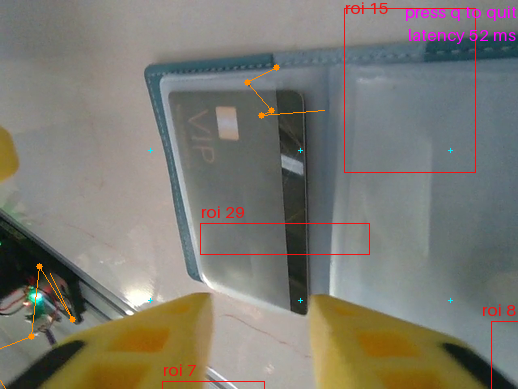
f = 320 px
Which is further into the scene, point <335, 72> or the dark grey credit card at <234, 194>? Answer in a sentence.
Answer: Of point <335, 72> and the dark grey credit card at <234, 194>, the more distant from the viewpoint is the dark grey credit card at <234, 194>.
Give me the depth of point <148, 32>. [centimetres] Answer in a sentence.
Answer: Looking through the camera, point <148, 32> is about 12.5 centimeters away.
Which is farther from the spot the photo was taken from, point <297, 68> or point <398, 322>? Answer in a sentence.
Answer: Between point <398, 322> and point <297, 68>, the one that lies farther from the camera is point <297, 68>.
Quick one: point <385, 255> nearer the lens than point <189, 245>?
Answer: yes
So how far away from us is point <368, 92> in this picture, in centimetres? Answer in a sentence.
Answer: In this image, the depth of point <368, 92> is roughly 9.0 centimeters.
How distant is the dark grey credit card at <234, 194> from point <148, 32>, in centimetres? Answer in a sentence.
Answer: Measured in 3D, the distance from point <148, 32> to the dark grey credit card at <234, 194> is 7.3 centimeters.
